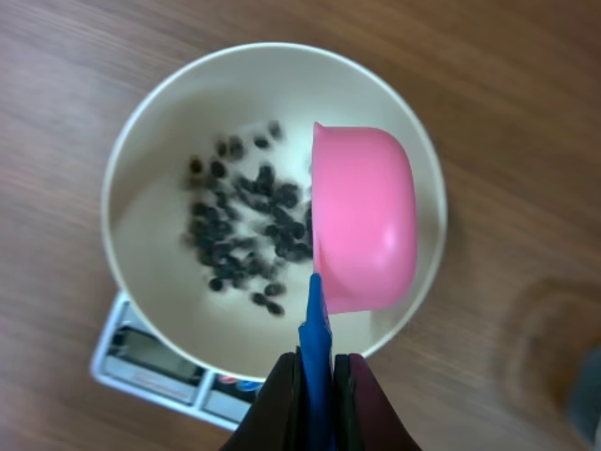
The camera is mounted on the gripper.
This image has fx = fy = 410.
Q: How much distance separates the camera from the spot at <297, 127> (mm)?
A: Somewhere near 254 mm.
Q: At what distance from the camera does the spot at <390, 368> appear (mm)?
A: The spot at <390, 368> sits about 307 mm away.
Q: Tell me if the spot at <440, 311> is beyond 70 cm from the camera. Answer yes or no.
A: no
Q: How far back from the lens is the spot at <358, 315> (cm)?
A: The depth is 23.3 cm.
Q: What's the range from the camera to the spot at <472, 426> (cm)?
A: The camera is 30.9 cm from the spot at <472, 426>.
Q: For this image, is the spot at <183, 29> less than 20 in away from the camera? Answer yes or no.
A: yes
